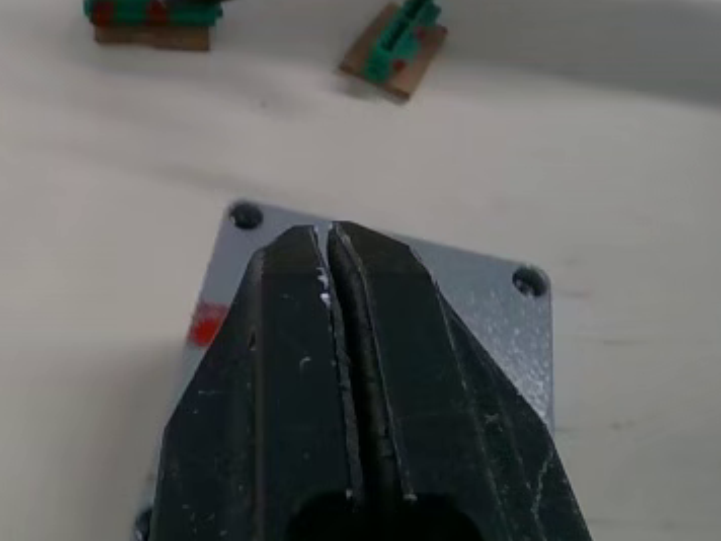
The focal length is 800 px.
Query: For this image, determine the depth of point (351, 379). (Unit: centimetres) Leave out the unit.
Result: 6.9
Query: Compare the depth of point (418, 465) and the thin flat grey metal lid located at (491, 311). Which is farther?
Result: thin flat grey metal lid located at (491, 311)
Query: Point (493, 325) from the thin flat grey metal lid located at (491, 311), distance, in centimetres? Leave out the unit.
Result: 0.4
